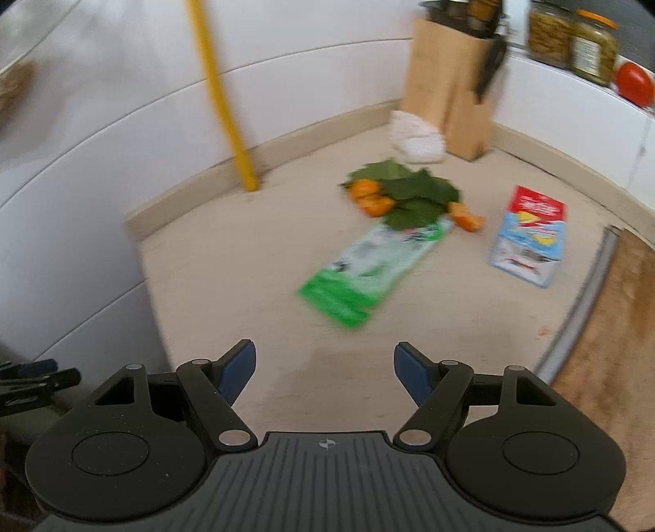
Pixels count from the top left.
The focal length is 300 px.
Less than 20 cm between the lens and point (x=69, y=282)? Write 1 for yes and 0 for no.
0
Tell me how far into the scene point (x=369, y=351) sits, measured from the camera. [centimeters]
It's about 23.1 cm away.
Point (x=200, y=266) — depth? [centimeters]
Its depth is about 32.6 cm.
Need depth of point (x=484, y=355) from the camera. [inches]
8.3 in, roughly.
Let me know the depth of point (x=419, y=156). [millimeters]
It's about 399 mm away.
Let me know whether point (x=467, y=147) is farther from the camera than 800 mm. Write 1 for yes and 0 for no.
0
